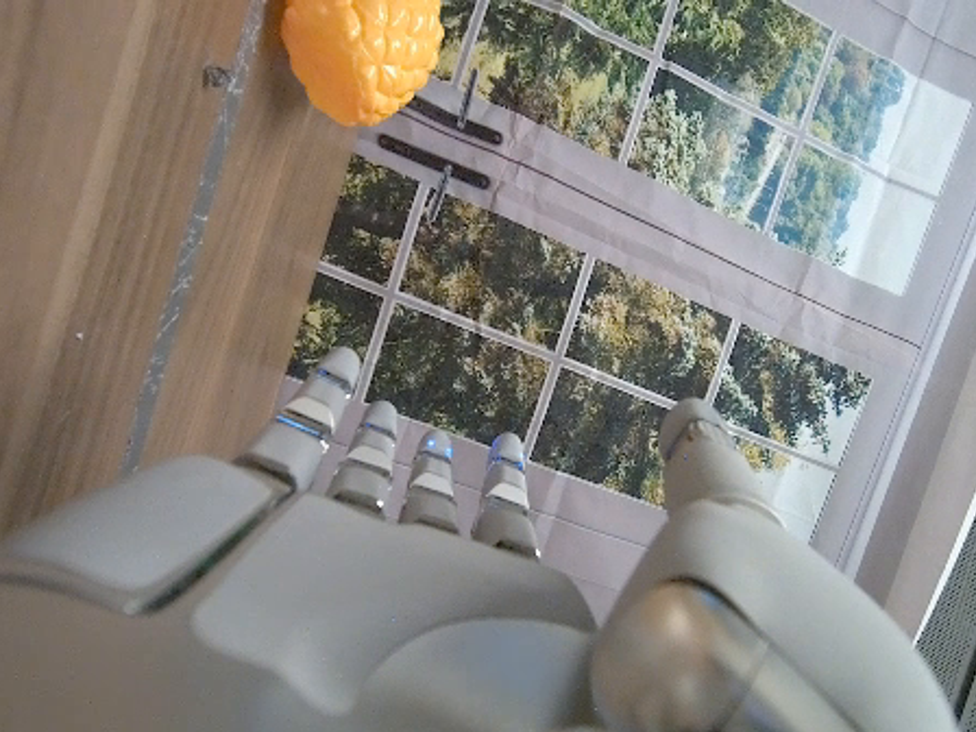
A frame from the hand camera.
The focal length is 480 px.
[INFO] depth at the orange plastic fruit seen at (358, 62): 0.271 m.
